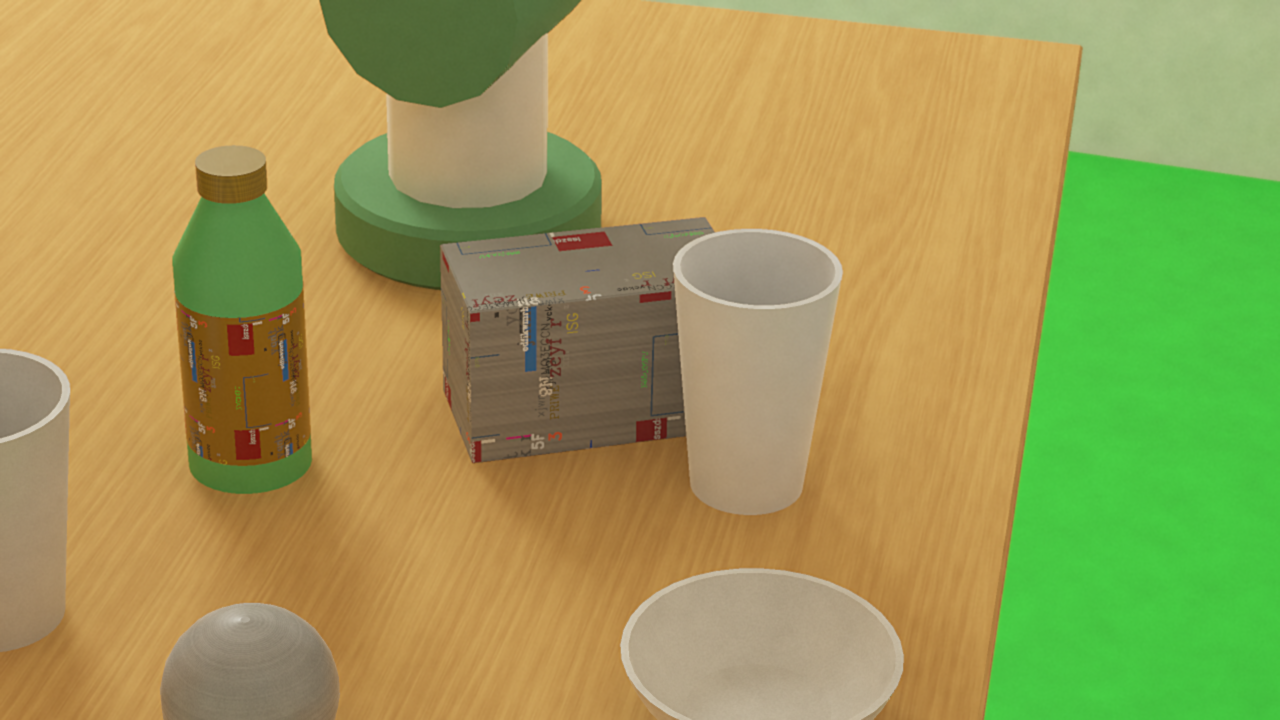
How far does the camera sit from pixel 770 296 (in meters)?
1.114

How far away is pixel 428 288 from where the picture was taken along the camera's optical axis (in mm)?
1280

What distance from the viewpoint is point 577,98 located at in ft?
4.882

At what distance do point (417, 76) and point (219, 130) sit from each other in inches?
9.68

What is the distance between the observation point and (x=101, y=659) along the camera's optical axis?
1.007 metres

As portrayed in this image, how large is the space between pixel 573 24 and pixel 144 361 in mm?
475

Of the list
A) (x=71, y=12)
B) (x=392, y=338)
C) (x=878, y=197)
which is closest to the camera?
(x=392, y=338)

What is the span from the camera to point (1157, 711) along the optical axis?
2411mm

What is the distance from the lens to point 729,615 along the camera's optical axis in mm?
1012

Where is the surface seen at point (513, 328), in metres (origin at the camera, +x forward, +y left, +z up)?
(1.108, 0.056, 0.014)

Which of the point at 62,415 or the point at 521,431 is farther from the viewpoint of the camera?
the point at 521,431

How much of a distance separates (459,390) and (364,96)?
38.6cm

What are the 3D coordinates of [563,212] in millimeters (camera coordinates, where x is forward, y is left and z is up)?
(1282, 39, 76)

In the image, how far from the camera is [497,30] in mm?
1202

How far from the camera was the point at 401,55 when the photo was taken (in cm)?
122.9

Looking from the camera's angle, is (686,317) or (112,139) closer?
(686,317)

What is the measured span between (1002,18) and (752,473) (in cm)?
243.8
